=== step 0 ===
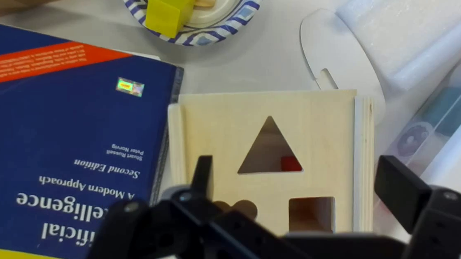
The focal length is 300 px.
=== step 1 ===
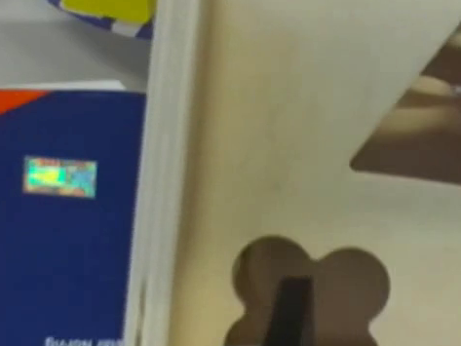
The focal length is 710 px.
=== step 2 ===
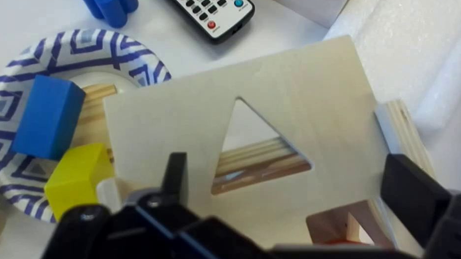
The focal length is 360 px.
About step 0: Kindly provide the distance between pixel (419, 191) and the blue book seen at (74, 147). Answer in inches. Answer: 11.4
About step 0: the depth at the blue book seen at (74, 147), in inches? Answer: 11.7
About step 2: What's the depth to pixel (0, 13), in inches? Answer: 12.8
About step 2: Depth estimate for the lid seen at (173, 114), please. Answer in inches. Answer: 6.4
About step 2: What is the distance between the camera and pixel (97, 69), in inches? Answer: 12.0
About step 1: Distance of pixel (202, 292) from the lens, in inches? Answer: 6.6
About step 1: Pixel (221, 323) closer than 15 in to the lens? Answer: yes
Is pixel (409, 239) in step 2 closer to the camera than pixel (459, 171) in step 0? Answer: yes
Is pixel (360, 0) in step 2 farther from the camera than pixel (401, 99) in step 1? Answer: yes
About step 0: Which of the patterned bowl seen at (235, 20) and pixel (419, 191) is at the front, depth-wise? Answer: pixel (419, 191)
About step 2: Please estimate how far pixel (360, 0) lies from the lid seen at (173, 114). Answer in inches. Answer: 9.0
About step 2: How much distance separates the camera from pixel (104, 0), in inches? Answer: 11.3
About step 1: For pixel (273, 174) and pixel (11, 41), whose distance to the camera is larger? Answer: pixel (11, 41)
